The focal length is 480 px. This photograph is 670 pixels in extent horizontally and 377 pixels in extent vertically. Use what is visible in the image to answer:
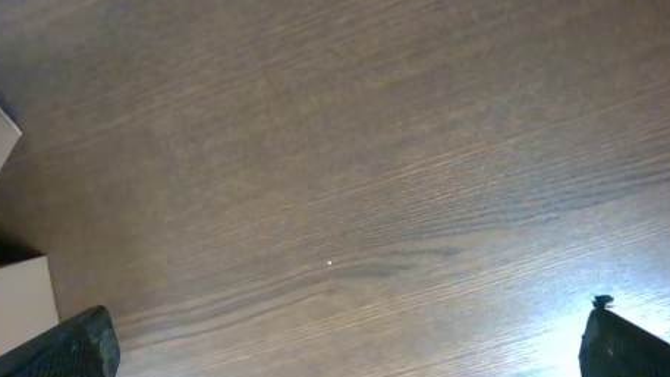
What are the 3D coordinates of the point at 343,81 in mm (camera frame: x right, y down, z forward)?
(7, -80, 352)

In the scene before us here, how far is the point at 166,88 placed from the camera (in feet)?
1.22

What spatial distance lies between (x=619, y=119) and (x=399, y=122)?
0.16 meters

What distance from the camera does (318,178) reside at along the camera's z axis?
360 mm

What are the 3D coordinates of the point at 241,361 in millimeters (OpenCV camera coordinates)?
(-72, 133, 379)

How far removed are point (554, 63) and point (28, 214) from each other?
42.6cm

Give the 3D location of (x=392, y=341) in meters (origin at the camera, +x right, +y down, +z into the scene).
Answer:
(0.043, 0.114, 0.363)

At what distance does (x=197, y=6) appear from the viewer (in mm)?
362

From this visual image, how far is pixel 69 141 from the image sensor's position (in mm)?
384

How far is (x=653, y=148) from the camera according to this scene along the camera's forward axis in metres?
0.33

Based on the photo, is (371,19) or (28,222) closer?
(371,19)

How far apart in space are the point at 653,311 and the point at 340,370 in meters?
0.23

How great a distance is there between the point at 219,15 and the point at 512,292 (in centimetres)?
30.3

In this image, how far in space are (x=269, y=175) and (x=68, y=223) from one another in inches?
6.69

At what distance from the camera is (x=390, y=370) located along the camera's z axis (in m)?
0.36

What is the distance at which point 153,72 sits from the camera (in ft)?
1.22

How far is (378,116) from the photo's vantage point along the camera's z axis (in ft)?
1.15

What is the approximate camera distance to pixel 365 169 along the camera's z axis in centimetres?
35.5

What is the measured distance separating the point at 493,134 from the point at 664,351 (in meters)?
0.28

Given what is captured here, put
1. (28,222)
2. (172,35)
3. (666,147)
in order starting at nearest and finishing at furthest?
(666,147), (172,35), (28,222)

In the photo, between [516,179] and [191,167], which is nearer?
[516,179]

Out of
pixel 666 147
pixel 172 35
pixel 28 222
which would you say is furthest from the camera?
pixel 28 222

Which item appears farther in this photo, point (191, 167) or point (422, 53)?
point (191, 167)
